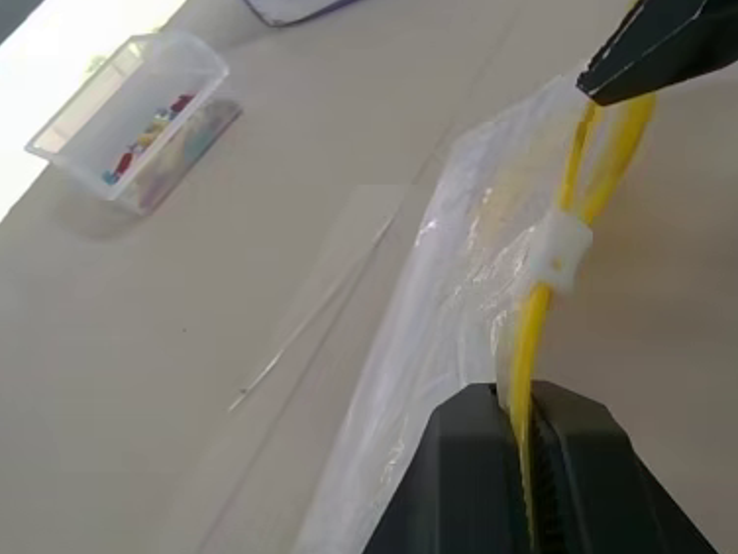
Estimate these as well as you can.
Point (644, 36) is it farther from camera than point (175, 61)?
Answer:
No
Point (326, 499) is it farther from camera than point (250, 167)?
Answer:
No
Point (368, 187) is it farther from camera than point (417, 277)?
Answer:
Yes
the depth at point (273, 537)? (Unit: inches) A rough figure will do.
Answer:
The camera is 9 inches from point (273, 537).
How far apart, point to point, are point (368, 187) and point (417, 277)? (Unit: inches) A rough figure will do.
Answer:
Approximately 3 inches.
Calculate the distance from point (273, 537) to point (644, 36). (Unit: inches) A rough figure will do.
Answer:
Roughly 7 inches.
